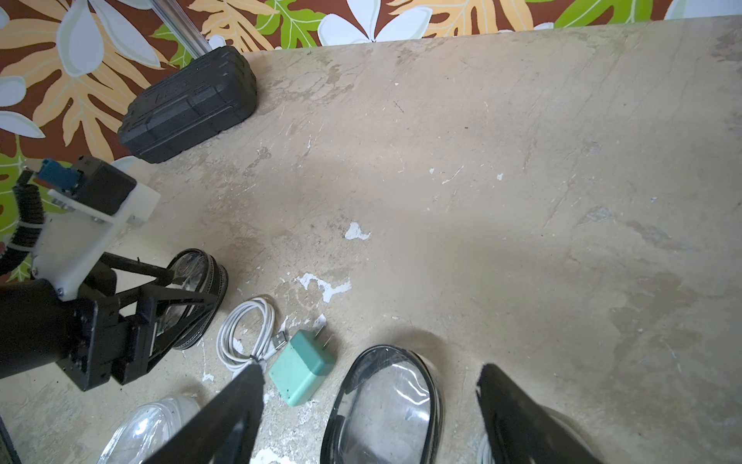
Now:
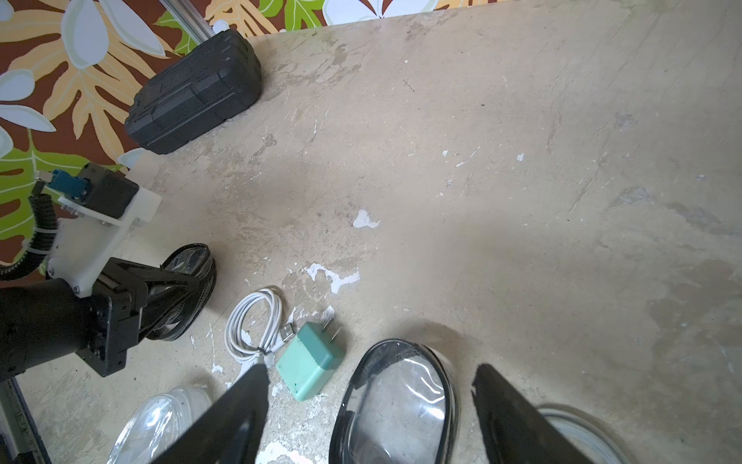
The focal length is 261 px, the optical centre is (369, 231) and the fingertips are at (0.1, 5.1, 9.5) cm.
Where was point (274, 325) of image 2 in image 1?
[267, 333]
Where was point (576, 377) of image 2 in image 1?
[549, 379]
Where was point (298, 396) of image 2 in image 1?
[290, 401]
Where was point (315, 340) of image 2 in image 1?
[307, 347]
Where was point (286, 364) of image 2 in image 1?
[278, 371]
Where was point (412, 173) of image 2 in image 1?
[401, 189]
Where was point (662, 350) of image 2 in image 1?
[623, 353]
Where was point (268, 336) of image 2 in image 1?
[261, 345]
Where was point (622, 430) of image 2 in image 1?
[588, 427]
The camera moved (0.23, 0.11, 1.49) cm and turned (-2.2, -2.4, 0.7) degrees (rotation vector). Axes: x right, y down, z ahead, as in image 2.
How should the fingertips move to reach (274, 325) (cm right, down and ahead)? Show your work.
Same point in image 1: (267, 333)
Lens distortion: small
Corrected for the turn = (267, 333) rotated by (2.2, 2.4, -0.7) degrees = (282, 321)
Parallax in x = 282 - 274 = 8 px, too small to triangulate
Depth by eye ≈ 26.5 cm
Right of the camera ≈ -9.6 cm
Down from the camera ≈ 9.0 cm
From the fingertips = (right, down, depth) - fingertips = (-9.6, 9.0, 26.5) - (0.1, 5.1, 9.5) = (-9.7, 3.9, 17.0) cm
Between the fingers? no
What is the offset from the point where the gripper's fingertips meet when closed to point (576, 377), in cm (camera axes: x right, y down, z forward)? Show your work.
Same point in image 1: (549, 379)
Lens distortion: small
Corrected for the turn = (549, 379) rotated by (2.2, 2.4, -0.7) degrees = (563, 368)
Parallax in x = 563 - 576 = -13 px
Pixels from centre = 563 - 369 = 194 px
Depth = (focal length * move right - pixels from centre * move ahead) / parallax = (261 * 0.23 - 194 * 1.49) / (-13) = (60.03 - 289.06) / (-13) = -229.03 / (-13) = 17.6 cm
Right of the camera ≈ 14.0 cm
Down from the camera ≈ 9.3 cm
From the fingertips = (right, down, depth) - fingertips = (14.0, 9.3, 17.6) - (0.1, 5.1, 9.5) = (13.9, 4.2, 8.1) cm
Between the fingers? no
